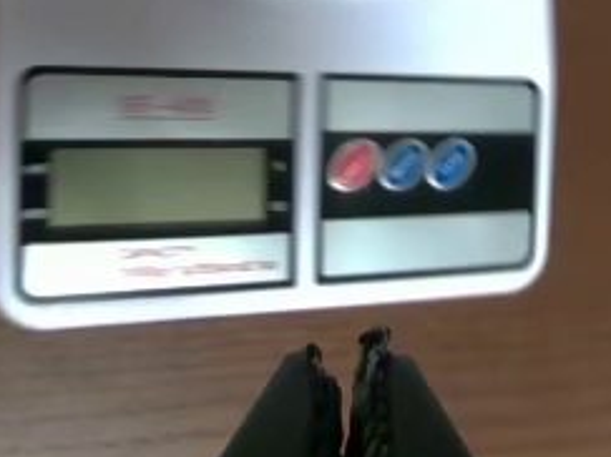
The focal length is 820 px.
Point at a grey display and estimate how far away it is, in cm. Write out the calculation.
Location: (121, 187)
Endpoints: (49, 188), (265, 188)
Apparent size = 265 − 49 = 216 px
True size ≈ 5.2 cm
Depth = focal length × true size / apparent size = 820 × 5.2 / 216 = 19.7 cm
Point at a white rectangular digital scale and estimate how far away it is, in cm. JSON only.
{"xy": [272, 81], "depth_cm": 21.0}
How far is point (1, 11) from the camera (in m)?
0.19
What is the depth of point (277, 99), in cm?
21.1
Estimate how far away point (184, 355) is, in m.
0.22
